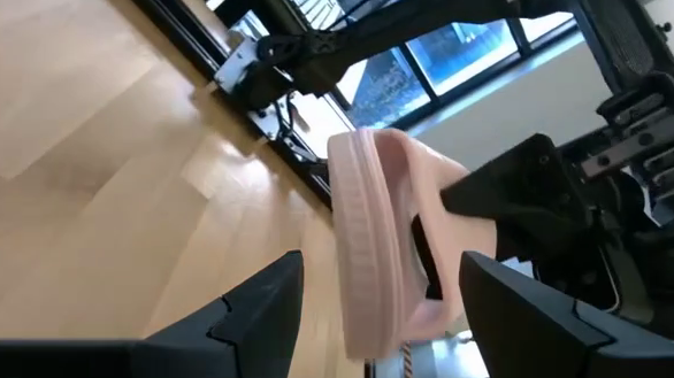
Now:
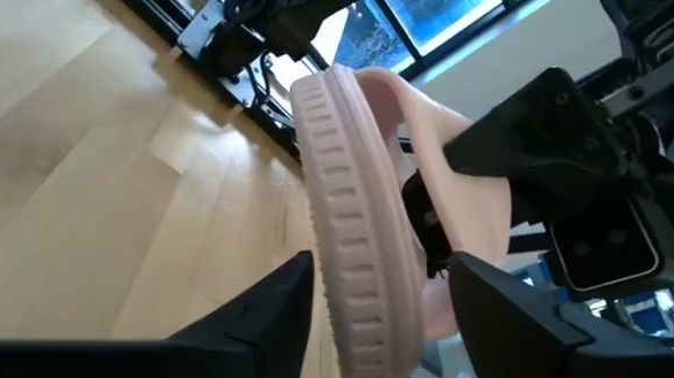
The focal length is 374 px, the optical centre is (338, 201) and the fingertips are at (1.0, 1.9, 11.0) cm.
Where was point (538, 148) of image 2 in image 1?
[522, 198]
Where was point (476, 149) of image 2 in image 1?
[468, 196]
